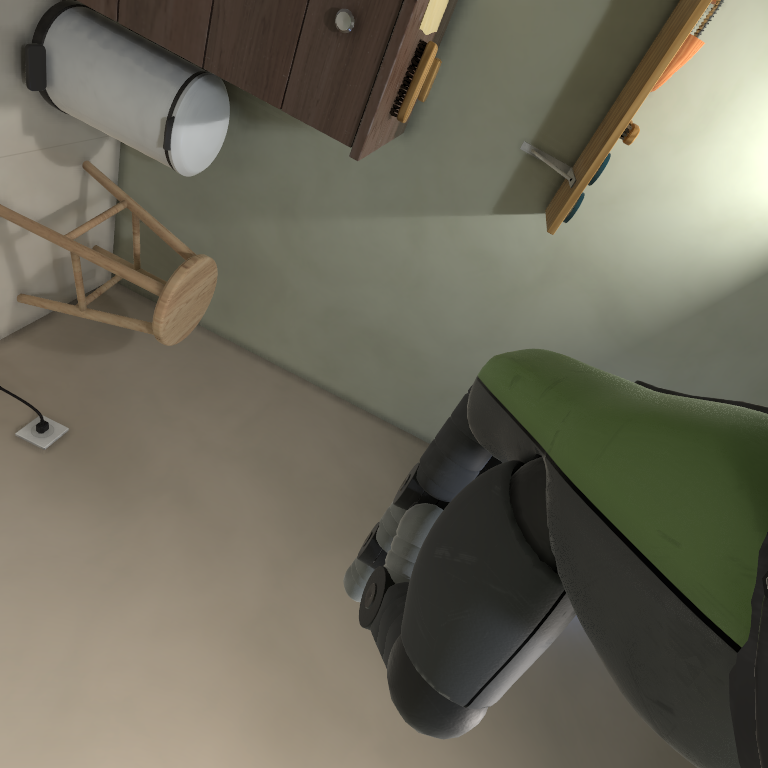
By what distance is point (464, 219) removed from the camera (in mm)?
1388

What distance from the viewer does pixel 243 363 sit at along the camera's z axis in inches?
70.26

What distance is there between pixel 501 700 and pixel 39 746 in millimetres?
1014

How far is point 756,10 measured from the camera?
1.013m

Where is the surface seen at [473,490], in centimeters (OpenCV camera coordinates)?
(1.7, 2.0, 9.3)

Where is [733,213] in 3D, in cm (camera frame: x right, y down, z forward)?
(87.2, -42.5, 122.0)

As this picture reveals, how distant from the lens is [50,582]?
1.056 m

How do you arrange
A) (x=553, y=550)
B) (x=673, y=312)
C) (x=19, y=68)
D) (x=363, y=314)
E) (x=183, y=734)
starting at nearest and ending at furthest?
1. (x=553, y=550)
2. (x=183, y=734)
3. (x=19, y=68)
4. (x=673, y=312)
5. (x=363, y=314)

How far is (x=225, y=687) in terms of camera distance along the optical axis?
3.430 ft

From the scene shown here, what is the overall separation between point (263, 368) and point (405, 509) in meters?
1.718

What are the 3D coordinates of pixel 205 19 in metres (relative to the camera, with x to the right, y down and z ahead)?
(-0.331, -0.676, 0.906)

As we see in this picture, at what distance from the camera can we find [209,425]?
59.99 inches

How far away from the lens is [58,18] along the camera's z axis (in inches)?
43.04

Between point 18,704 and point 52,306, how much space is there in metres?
1.015

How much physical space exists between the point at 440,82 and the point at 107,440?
4.226 feet

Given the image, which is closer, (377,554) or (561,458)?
(561,458)

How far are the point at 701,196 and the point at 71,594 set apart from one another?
68.41 inches

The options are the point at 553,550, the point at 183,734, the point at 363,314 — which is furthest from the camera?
the point at 363,314

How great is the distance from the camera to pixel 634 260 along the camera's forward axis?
1336 millimetres

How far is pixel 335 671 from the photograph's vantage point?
1.156m

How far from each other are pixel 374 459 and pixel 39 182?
4.124ft

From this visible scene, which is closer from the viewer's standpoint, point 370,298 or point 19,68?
point 19,68

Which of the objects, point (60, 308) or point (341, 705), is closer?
point (341, 705)
